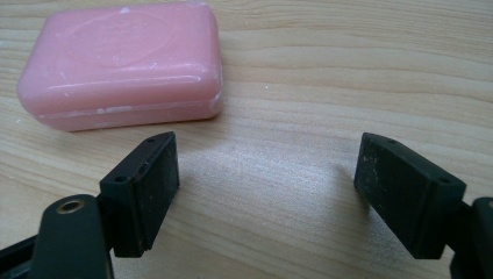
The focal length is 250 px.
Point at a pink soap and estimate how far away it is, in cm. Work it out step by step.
Position in the image: (121, 64)
Endpoints: (21, 75), (220, 57)
Size in pixels = sqrt((220 - 21)^2 + (75 - 57)^2) = 200 px
Real size ≈ 7.6 cm
Distance = focal length * real size / size in pixels = 250 * 7.6 / 200 = 9.5 cm
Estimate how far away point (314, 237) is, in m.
0.095
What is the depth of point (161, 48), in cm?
10.0
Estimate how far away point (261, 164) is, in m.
0.108
